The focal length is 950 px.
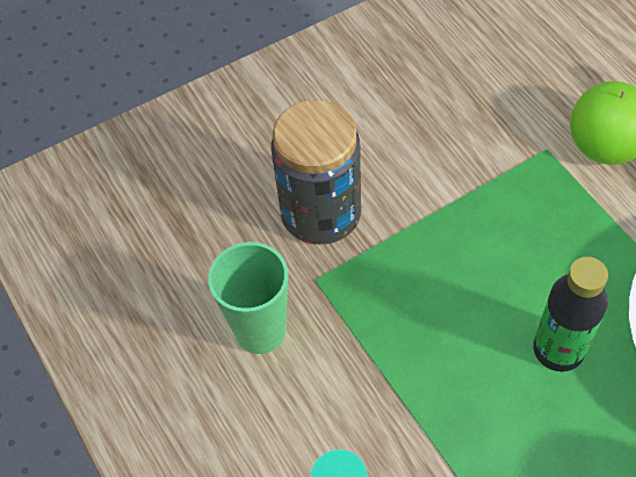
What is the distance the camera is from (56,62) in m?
1.966

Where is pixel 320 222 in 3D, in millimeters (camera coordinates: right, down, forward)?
(3, -15, 886)

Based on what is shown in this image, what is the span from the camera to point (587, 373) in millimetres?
838

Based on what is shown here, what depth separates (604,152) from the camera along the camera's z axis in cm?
91.8

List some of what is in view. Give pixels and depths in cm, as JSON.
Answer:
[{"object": "jar", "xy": [317, 171], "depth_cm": 82.3}]

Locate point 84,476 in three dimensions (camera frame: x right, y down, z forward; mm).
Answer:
(-367, 374, 1498)

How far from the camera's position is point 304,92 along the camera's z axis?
103.0 cm

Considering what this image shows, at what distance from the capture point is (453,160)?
97.3 cm

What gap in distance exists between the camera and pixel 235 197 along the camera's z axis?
961 millimetres

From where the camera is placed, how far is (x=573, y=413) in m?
0.818

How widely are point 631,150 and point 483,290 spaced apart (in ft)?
0.671

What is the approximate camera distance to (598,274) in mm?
735
